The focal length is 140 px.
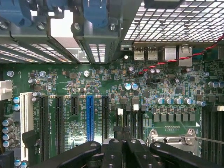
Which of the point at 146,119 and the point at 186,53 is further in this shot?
the point at 146,119

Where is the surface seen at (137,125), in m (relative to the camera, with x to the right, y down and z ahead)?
(0.036, 0.055, 0.191)

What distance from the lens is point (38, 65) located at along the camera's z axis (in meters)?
0.184

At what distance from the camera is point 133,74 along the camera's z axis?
19.2 cm

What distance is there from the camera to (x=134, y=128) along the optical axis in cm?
19.0

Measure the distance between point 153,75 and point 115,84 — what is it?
55 mm

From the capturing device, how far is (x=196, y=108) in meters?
0.198

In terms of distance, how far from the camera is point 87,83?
188 mm

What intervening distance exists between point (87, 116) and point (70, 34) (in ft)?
0.398

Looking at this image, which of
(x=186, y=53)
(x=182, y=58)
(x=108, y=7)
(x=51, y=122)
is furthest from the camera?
(x=51, y=122)

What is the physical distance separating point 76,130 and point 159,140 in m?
0.116

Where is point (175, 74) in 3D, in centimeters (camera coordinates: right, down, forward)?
(9.1, -1.5, 19.5)

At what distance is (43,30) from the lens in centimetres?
7.9

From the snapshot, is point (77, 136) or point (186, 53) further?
point (77, 136)

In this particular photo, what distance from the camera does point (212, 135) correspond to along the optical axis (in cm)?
19.6

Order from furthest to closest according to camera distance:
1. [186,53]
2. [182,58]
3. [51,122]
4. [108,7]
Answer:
1. [51,122]
2. [186,53]
3. [182,58]
4. [108,7]

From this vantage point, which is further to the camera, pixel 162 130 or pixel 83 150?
pixel 162 130

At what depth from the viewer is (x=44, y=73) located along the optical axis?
0.601 feet

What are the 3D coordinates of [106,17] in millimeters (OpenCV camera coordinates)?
(-3, -36, 73)

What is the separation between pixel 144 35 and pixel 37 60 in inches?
4.94

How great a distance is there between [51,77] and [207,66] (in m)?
0.222

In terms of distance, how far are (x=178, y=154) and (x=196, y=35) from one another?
0.374 feet

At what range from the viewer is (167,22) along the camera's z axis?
0.108m
